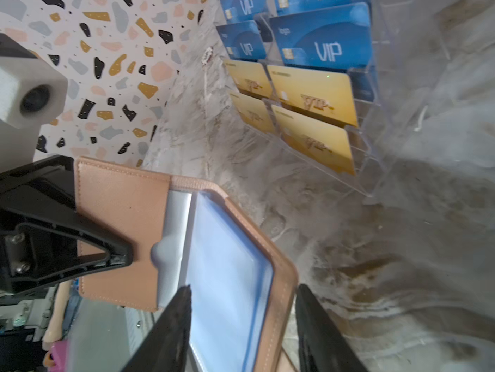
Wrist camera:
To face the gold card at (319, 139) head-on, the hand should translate 2.4 in right and 0.7 in up.
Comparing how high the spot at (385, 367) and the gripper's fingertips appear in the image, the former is lower.
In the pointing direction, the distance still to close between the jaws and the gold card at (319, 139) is 4.4 in.
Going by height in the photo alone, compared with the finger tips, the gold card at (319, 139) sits higher.
